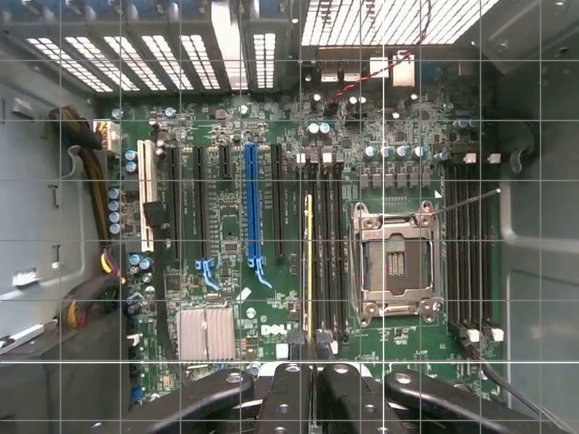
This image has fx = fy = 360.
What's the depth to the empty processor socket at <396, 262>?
29.6 cm.
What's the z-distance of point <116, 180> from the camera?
28.6 cm.
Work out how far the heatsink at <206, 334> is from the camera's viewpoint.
28.4 cm.
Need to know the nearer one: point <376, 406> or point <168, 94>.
Point <376, 406>.
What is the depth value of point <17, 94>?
19.6 cm.
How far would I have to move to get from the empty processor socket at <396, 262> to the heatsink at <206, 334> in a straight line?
16.5 cm.
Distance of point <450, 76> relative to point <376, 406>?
28.4 cm.
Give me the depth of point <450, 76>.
28.9 cm.
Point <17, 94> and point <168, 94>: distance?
10.8 cm.
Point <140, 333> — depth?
28.9 cm.
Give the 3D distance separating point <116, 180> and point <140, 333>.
12.6 cm.
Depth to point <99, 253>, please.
28.1 cm.
